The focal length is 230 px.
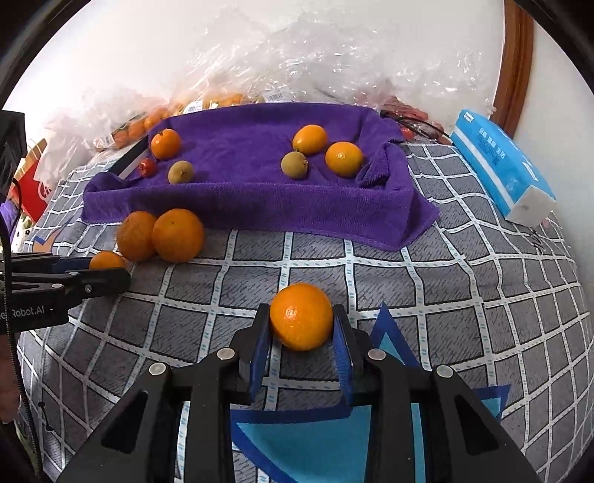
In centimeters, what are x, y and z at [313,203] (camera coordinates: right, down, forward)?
(0.8, -3.2, 14.5)

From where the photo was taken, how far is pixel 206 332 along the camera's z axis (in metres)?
0.121

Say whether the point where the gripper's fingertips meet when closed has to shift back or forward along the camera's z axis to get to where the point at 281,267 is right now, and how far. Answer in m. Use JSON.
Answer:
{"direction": "forward", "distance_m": 0.019}

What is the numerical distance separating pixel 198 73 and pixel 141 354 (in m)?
0.437

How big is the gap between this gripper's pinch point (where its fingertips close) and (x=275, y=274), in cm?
3.3

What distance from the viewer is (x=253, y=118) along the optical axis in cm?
27.8

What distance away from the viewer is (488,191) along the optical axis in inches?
7.35

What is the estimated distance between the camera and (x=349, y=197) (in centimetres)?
13.9

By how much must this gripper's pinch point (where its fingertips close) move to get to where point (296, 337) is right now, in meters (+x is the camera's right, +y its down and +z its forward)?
(-0.003, 0.001, -0.031)

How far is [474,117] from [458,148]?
0.053 m

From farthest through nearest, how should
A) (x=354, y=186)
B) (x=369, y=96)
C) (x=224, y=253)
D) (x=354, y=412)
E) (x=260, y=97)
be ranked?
(x=260, y=97), (x=369, y=96), (x=354, y=186), (x=224, y=253), (x=354, y=412)

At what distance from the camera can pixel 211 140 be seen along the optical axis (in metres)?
0.268

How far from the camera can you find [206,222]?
16.6cm

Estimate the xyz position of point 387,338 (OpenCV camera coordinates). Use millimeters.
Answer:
(48, 47, 115)

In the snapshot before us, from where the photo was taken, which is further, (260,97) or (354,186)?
(260,97)

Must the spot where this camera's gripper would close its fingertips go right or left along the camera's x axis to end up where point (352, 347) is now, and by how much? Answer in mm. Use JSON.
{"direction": "right", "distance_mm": 19}

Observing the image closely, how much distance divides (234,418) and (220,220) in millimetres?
133

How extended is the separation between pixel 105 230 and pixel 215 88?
0.310 m

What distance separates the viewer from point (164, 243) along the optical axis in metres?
0.136

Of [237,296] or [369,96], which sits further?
[369,96]

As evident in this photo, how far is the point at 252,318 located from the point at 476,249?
171mm

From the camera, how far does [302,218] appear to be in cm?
15.3

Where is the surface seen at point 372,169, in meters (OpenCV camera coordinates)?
(0.059, -0.069, 0.175)

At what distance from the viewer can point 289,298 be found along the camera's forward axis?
0.105 m

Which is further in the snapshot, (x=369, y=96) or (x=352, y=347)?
(x=369, y=96)

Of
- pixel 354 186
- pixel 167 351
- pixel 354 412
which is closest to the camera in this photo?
pixel 354 412

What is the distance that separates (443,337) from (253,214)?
14.8cm
